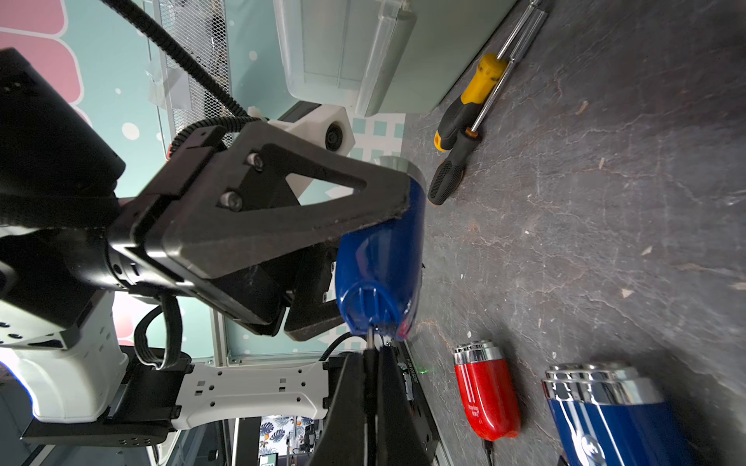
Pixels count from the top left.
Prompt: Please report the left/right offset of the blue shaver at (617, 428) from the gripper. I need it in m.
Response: 0.117 meters right

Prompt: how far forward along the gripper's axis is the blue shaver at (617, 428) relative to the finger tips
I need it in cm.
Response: 0.8 centimeters

